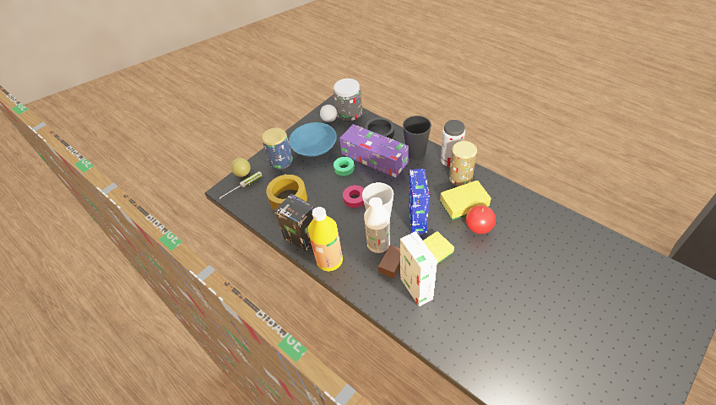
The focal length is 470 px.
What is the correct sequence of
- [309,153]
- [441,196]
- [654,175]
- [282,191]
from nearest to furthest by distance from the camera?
[441,196] < [282,191] < [309,153] < [654,175]

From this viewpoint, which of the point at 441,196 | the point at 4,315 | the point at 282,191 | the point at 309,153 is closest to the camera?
the point at 441,196

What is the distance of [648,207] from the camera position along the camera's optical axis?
7.692ft

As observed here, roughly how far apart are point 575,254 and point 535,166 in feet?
4.954

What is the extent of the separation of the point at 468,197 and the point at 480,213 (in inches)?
3.45

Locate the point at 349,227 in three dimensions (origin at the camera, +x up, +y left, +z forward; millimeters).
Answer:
(-68, 24, 1270)

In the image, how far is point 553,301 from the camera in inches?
42.89

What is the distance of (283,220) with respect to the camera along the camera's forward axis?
1.177 m

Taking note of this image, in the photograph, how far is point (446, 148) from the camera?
132.7cm

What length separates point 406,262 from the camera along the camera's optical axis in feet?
3.455

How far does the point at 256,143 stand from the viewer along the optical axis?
2.865 metres

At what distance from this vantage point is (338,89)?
58.07 inches

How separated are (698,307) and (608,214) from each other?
1.378 m

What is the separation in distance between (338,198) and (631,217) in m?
1.718

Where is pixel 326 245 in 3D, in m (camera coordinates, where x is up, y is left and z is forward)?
(-0.103, 0.075, 1.100)

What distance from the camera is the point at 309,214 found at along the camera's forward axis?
3.827ft

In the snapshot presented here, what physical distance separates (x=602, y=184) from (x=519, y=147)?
0.476 m

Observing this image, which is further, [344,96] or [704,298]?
[344,96]

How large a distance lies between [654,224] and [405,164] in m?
1.590

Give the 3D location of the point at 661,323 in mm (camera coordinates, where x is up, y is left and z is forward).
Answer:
(-269, -675, 1037)

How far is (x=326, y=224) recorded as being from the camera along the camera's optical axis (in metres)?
1.070

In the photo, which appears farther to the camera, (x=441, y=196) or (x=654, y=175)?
(x=654, y=175)

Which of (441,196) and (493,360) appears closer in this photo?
(493,360)
